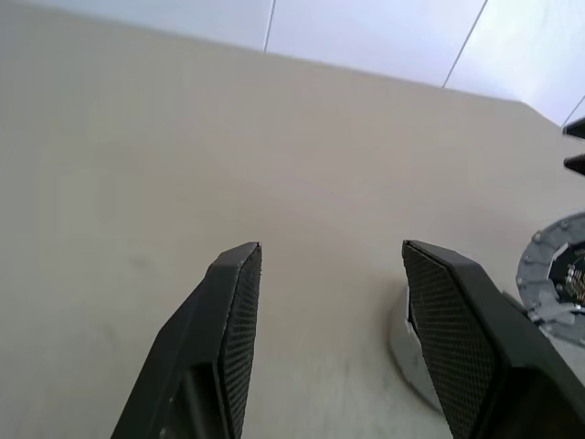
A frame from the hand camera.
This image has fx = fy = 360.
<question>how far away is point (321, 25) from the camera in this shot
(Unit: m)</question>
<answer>Somewhere near 0.611 meters.</answer>
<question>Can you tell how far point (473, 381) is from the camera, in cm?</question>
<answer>The depth is 6.5 centimeters.</answer>
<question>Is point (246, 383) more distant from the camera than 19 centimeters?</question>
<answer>No.</answer>
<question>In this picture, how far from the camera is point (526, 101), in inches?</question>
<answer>About 32.1 inches from the camera.</answer>
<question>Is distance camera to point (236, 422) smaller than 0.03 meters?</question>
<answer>No.</answer>
